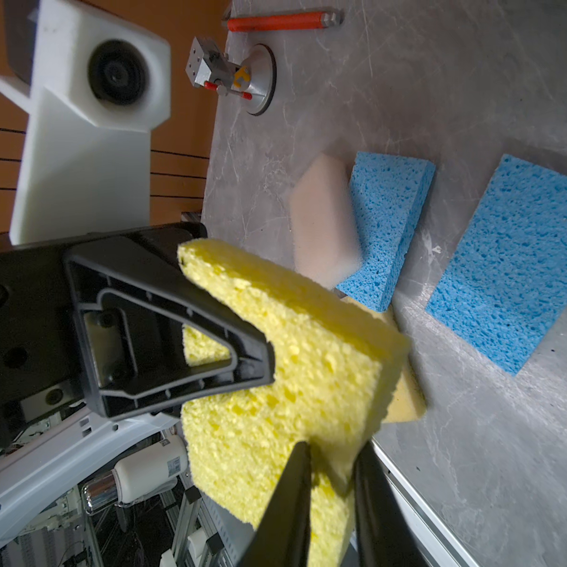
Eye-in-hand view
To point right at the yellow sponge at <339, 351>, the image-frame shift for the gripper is up.
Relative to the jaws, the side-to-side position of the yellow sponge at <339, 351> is 0.3 centimetres right.
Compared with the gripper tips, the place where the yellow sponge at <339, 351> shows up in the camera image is higher.
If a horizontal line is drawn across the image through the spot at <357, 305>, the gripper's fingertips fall below it.
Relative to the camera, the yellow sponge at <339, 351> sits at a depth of 7.9 centimetres.
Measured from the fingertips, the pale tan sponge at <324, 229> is 20.6 centimetres away.
